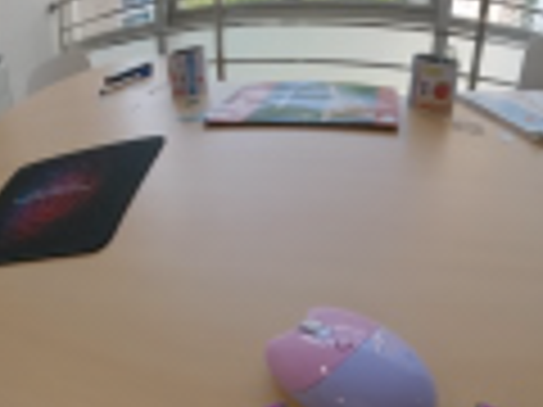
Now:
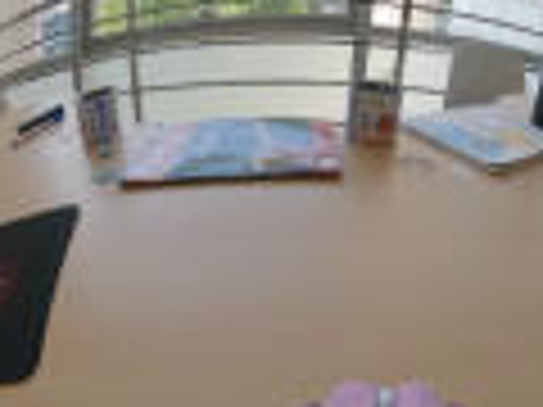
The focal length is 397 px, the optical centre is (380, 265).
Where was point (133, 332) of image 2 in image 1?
[200, 221]
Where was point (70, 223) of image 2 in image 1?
[156, 148]
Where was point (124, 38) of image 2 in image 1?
[210, 12]
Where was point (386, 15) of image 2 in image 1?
[467, 8]
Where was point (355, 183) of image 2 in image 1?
[411, 139]
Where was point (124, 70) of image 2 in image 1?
[209, 41]
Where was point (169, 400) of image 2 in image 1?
[219, 266]
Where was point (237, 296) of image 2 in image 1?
[292, 203]
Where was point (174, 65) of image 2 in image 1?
[259, 40]
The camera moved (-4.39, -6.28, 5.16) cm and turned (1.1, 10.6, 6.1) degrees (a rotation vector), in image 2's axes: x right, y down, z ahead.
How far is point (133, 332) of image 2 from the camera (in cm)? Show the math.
Same point in image 1: (200, 221)
Lens distortion: too large to triangulate
Estimated depth ≈ 24.9 cm
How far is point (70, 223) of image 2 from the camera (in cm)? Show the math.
Same point in image 1: (156, 148)
Lens distortion: too large to triangulate
Estimated depth ≈ 33.1 cm
